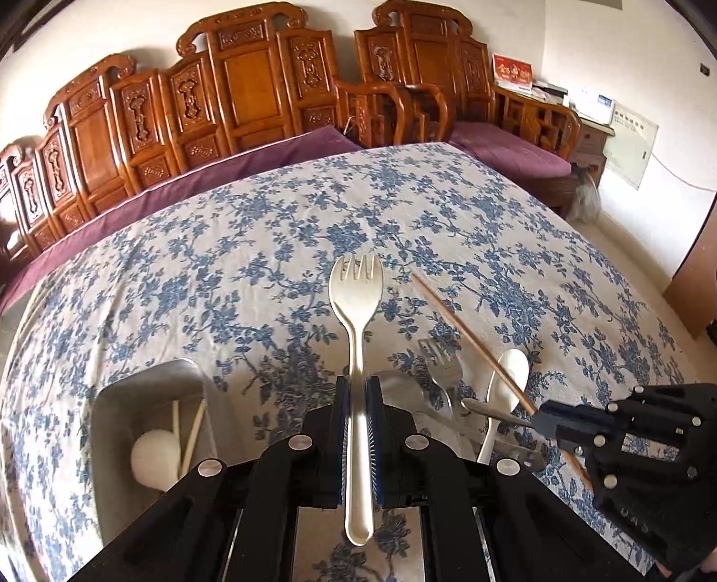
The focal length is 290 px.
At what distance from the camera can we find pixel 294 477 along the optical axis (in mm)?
66

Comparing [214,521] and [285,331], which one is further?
[285,331]

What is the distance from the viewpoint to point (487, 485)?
61 mm

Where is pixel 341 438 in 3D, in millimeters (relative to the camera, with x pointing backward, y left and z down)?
(-80, 5, 44)

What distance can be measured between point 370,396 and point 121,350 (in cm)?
32.2

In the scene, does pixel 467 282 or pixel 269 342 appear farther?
pixel 467 282

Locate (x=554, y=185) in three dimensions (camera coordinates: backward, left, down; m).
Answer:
(-0.890, -0.747, -0.418)

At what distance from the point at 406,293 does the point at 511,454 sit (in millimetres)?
181

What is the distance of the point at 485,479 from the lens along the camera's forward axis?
0.207 feet

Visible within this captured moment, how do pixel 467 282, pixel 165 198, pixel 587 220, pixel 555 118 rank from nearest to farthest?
pixel 467 282 → pixel 165 198 → pixel 555 118 → pixel 587 220

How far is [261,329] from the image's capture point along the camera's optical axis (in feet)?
0.88

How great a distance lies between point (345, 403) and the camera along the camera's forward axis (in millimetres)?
100

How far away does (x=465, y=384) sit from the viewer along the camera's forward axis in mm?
222

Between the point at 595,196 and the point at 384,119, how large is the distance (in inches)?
53.70

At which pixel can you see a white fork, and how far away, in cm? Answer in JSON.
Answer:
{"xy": [356, 317], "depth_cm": 14.4}

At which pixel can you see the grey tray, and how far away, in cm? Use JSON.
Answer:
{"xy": [120, 408], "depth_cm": 17.5}

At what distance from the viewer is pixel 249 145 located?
1008 mm

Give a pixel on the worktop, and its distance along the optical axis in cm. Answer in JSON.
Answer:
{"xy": [244, 255], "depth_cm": 34.9}

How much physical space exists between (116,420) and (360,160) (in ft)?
1.84

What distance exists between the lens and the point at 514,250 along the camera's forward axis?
1.102 ft
